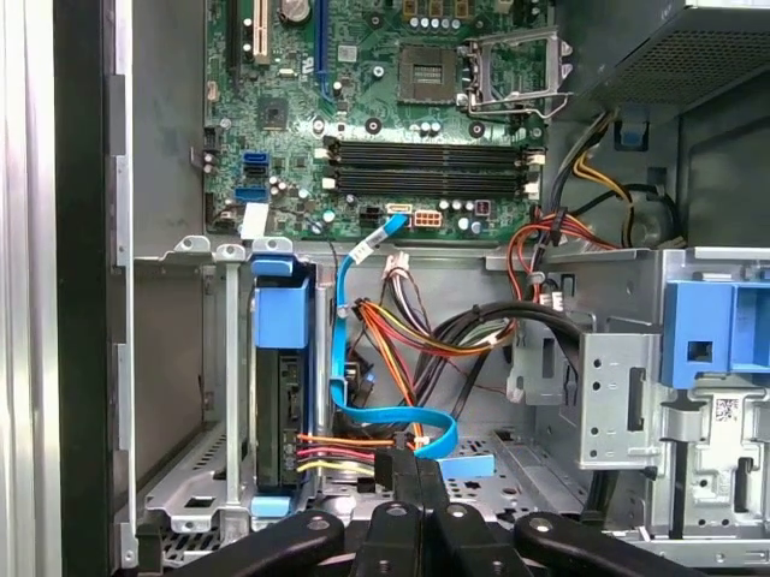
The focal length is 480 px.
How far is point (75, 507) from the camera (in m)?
0.189
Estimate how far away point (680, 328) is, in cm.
19.7
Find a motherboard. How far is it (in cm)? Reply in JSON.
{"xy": [341, 126], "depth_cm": 33.8}
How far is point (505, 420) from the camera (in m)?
0.368
